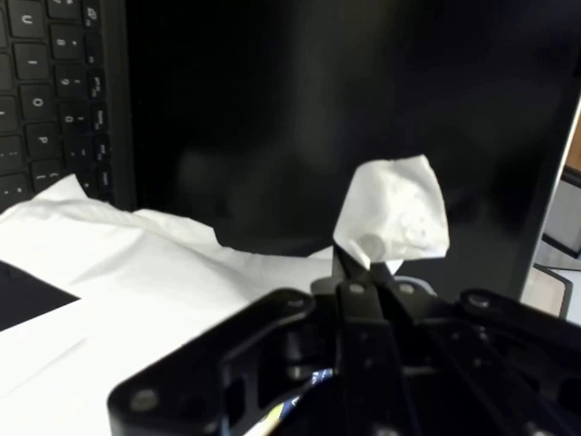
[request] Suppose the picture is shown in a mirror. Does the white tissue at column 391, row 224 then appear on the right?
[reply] no
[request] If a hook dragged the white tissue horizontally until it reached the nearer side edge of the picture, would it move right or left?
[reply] right
